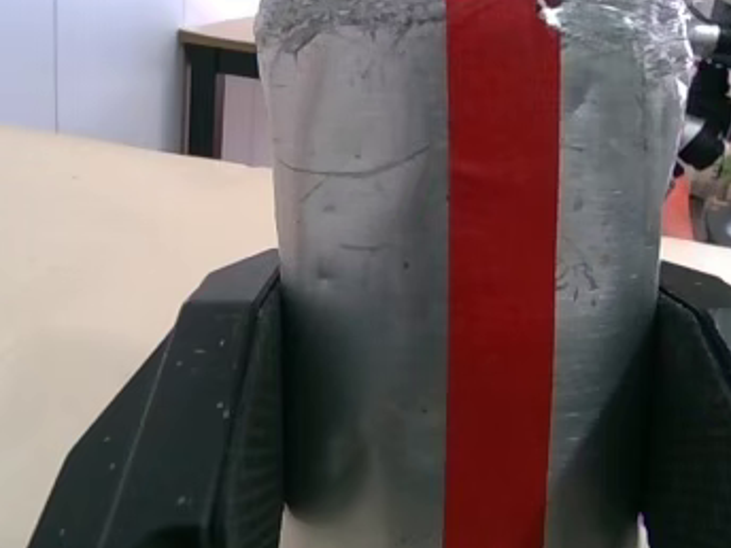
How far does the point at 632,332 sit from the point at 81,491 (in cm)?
4.9

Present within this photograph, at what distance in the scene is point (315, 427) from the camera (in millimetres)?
83

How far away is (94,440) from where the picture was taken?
67 mm

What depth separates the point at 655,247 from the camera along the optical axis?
79 mm

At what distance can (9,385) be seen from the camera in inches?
15.42

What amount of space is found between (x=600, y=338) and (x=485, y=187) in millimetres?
18

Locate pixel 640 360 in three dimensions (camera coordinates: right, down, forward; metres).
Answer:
(0.026, 0.008, 0.079)

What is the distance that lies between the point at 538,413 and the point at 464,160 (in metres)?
0.023

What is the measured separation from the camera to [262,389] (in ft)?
0.252

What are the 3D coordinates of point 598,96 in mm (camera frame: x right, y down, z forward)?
(20, -15, 70)

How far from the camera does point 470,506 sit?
0.251 ft

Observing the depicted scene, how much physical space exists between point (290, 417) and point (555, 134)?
3.9 centimetres

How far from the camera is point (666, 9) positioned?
7.3 centimetres

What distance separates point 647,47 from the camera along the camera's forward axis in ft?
0.235

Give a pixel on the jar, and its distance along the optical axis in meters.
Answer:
(460, 353), 0.073 meters
